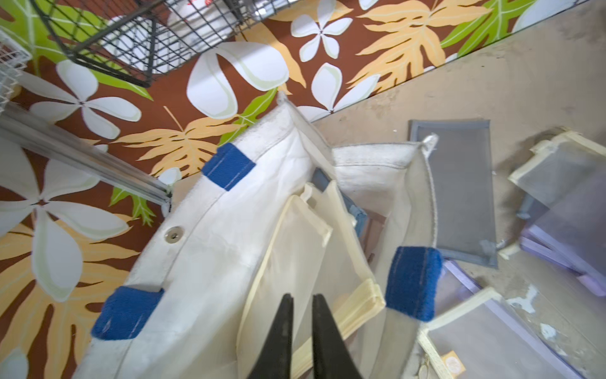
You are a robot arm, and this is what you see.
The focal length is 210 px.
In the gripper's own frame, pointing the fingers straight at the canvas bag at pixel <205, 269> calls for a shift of 0.105 metres to the left and 0.090 metres down.
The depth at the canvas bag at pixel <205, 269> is 0.231 metres.
